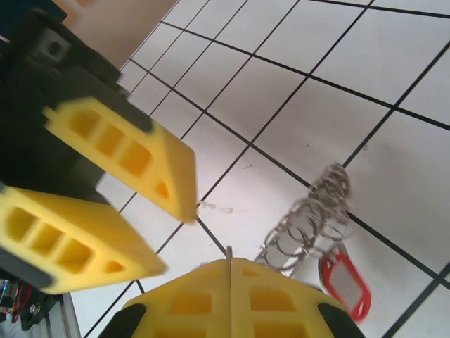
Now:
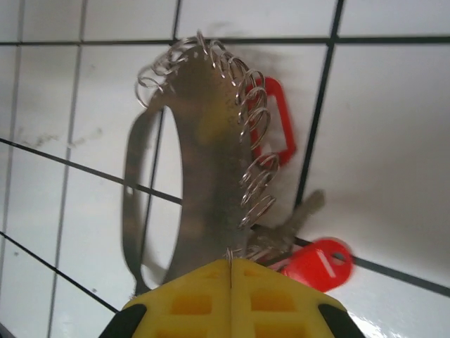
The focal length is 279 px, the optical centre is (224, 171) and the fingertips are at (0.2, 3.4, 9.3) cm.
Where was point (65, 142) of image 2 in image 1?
[199, 197]
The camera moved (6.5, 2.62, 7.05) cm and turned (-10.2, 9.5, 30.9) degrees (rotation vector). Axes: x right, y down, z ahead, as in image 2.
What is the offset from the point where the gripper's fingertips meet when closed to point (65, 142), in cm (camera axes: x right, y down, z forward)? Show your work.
In image 1: (199, 197)
Lens distortion: small
Corrected for the turn = (199, 197) rotated by (10.2, -9.5, -30.9) degrees = (158, 171)
Disparity in x = 158 - 65 = 93 px
Pixels from centre = 158 - 224 = -66 px
Depth = (focal length · move right - pixels from centre · move ahead) / disparity = (279 · 6.5 - (-66) · 7.05) / 93 = (1813.5 - (-465.3)) / 93 = 2278.8 / 93 = 24.5 cm
Right of the camera ≈ -14.2 cm
Down from the camera ≈ -2.6 cm
From the fingertips = (right, down, depth) - fingertips = (-14.2, -2.6, 24.5) - (0.2, 3.4, 9.3) = (-14.4, -6.0, 15.2) cm
Between the fingers? no
